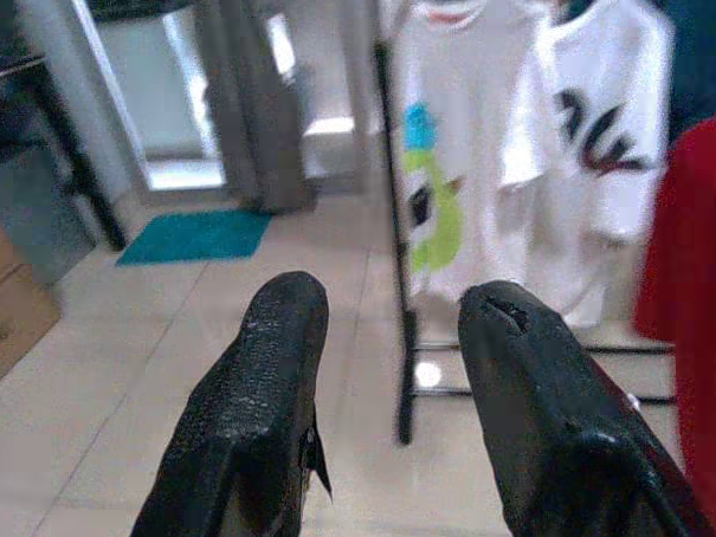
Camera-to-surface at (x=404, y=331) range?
1.003 meters
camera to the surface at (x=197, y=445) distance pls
0.057 meters
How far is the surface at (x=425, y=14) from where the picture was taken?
0.731 meters
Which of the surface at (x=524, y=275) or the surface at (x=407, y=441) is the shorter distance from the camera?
the surface at (x=524, y=275)
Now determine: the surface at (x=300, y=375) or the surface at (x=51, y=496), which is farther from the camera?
the surface at (x=51, y=496)
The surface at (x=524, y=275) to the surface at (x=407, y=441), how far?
0.396 meters
